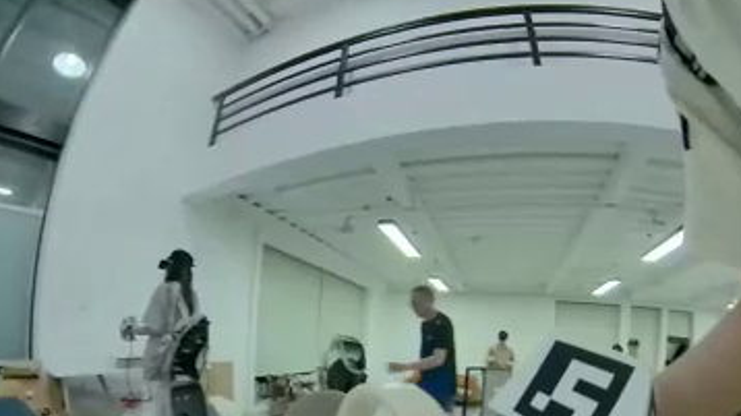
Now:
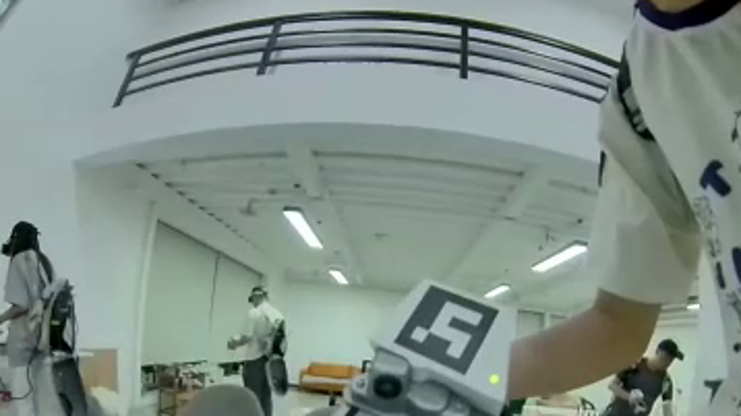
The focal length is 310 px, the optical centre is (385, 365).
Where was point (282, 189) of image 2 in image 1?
[375, 203]
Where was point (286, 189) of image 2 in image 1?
[379, 203]
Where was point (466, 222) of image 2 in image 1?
[565, 215]
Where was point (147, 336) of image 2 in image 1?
[260, 349]
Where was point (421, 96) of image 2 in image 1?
[496, 91]
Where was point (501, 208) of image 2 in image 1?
[601, 194]
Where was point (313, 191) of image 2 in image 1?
[405, 202]
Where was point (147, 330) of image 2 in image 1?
[260, 344]
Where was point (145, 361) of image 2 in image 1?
[259, 372]
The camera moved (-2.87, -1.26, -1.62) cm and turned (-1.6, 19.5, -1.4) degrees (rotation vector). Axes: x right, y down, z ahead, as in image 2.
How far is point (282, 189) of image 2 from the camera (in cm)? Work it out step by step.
In image 1: (375, 203)
Lens distortion: too large to triangulate
Depth ≈ 309.6 cm
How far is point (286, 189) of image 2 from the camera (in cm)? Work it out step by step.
In image 1: (379, 203)
Lens distortion: too large to triangulate
Depth ≈ 308.6 cm
